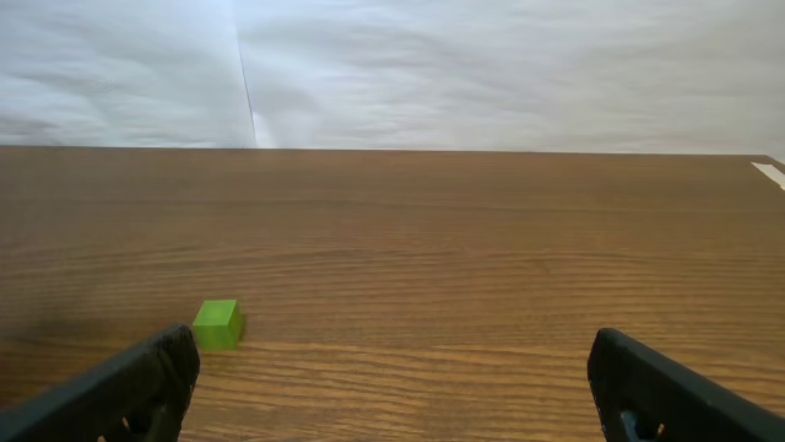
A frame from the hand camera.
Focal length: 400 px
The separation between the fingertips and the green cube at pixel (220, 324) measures 236 millimetres.
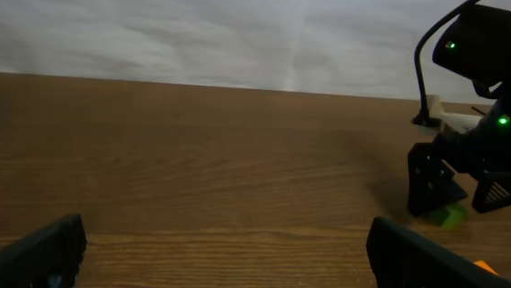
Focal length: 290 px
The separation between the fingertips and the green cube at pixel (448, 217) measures 385 millimetres.
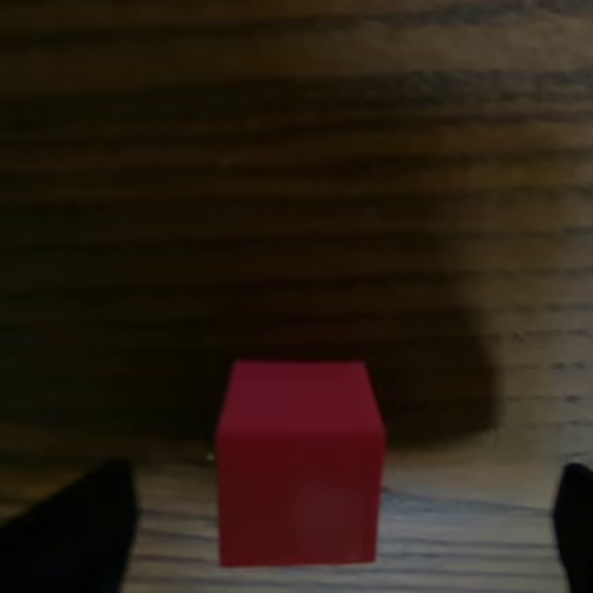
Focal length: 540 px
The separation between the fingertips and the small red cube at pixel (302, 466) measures 22 millimetres.
